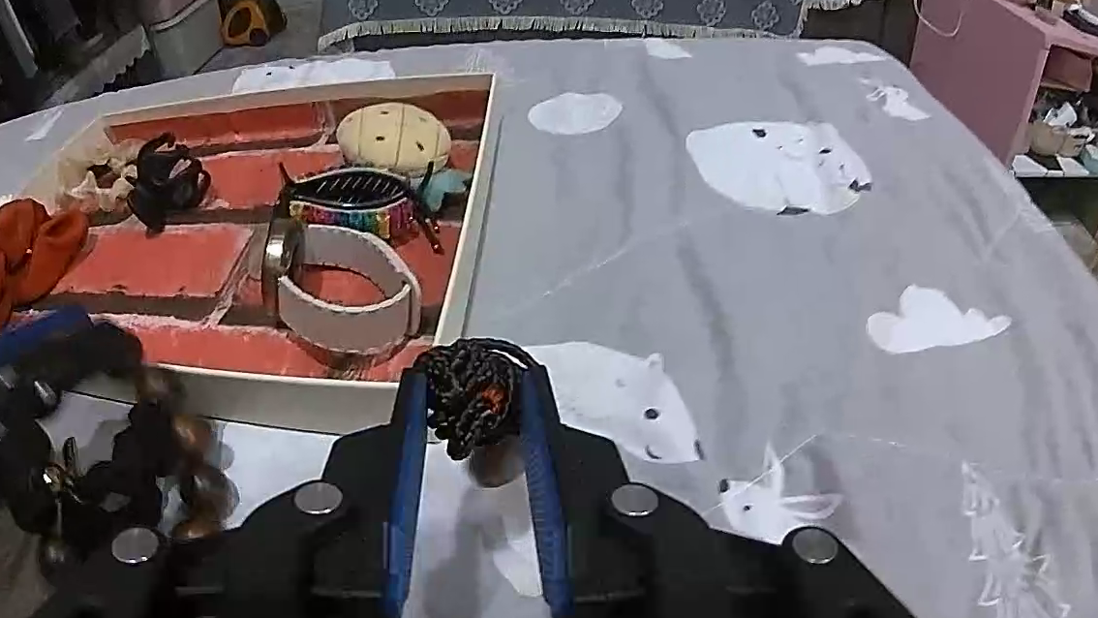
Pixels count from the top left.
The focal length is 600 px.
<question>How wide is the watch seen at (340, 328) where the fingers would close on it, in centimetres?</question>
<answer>About 6.6 centimetres.</answer>
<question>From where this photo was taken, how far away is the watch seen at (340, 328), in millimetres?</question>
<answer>The depth is 222 millimetres.</answer>
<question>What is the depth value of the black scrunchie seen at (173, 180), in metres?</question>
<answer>I'd say 0.324 metres.</answer>
